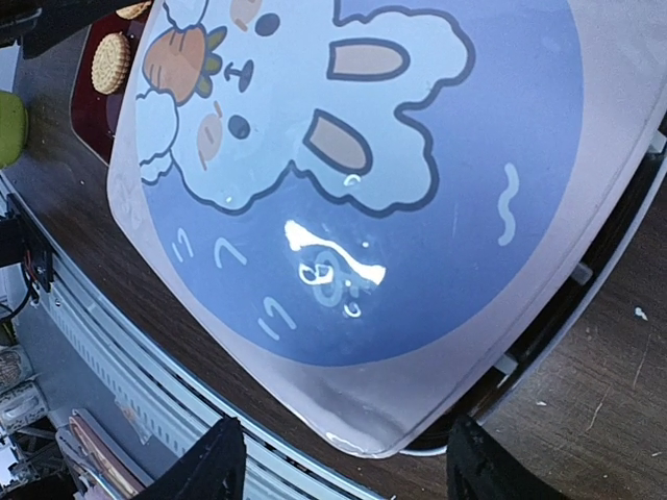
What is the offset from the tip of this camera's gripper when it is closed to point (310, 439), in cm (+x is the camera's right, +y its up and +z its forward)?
(-2.0, -6.8, 11.2)

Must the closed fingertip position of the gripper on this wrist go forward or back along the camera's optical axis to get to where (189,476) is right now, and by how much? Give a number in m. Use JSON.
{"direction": "back", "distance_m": 0.031}

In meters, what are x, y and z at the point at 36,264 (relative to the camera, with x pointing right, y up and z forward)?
(-0.381, -0.021, 0.333)

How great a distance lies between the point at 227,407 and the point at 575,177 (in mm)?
250

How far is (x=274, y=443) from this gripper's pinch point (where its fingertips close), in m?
0.158

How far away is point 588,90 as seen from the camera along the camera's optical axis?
7.4cm

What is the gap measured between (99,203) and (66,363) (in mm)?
293

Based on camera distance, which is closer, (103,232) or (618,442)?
(618,442)

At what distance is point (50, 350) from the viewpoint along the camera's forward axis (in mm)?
402

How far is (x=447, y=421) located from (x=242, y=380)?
0.498 ft

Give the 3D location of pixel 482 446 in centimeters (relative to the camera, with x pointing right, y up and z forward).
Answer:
(3.5, -4.8, 7.1)

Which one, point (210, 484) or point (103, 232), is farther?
point (103, 232)

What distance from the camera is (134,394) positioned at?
290 millimetres

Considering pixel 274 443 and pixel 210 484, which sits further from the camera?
pixel 274 443

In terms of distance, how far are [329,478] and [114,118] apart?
306 millimetres

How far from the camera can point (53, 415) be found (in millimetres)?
522

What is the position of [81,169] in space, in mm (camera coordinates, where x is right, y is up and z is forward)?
(-234, 72, 259)

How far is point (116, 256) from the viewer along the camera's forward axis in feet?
0.834

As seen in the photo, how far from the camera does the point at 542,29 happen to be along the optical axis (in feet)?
0.243

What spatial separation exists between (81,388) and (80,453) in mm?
92

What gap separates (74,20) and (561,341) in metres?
0.250

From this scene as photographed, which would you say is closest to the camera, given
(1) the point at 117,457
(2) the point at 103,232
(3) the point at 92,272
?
(2) the point at 103,232

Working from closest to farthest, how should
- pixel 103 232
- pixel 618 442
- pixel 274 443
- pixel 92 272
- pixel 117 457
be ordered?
pixel 618 442 → pixel 274 443 → pixel 103 232 → pixel 92 272 → pixel 117 457

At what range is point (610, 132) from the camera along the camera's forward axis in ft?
0.243

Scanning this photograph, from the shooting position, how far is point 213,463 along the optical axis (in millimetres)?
71

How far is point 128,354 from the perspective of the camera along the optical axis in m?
0.279

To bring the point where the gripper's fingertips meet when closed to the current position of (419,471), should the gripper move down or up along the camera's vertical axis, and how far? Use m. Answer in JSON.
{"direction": "down", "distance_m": 0.077}
